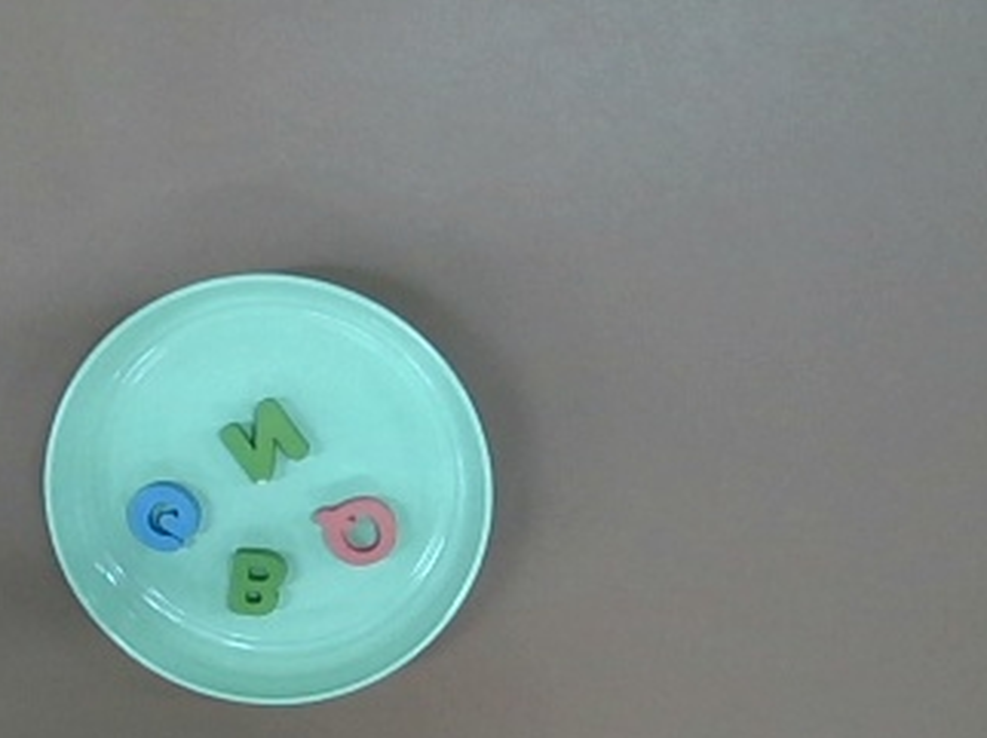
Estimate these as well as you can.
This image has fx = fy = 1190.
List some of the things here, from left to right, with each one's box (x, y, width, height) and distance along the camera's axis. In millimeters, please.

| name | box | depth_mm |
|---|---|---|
| mint green plate | [46, 276, 448, 428] | 544 |
| green letter | [221, 398, 89, 86] | 537 |
| green letter | [227, 548, 61, 68] | 553 |

